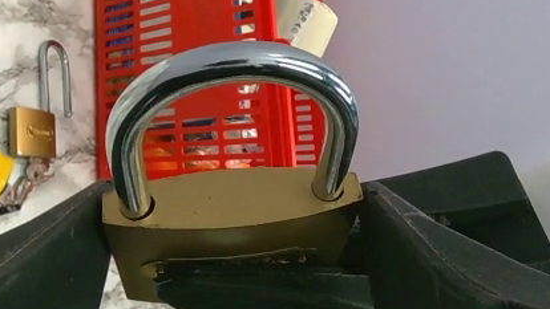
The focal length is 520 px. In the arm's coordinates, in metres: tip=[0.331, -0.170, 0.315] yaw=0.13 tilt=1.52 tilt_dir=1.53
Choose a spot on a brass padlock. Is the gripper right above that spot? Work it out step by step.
Brass padlock: at (32, 127)
Where the gripper would land: (236, 192)
Error right in the image ≈ 0.212 m, after correcting for the viewing angle (in raw pixels, the point is left of the landing spot)
Error up in the image ≈ 0.181 m
Image right, in the arm's axes = (cos(yaw), sin(yaw)) = (cos(0.13), sin(0.13)) = (0.992, 0.130)
Image up, in the arm's axes = (-sin(yaw), cos(yaw)) = (-0.130, 0.992)
Move = error right × image right + error up × image up = 0.212 × (0.992, 0.130) + 0.181 × (-0.130, 0.992) = (0.187, 0.207) m
New position = tip + move = (0.331, -0.170) + (0.187, 0.207) = (0.518, 0.037) m
Length of the move = √(0.187² + 0.207²) = 0.279 m
Lined up (within 0.02 m)? 0.279 ≥ 0.02, so no
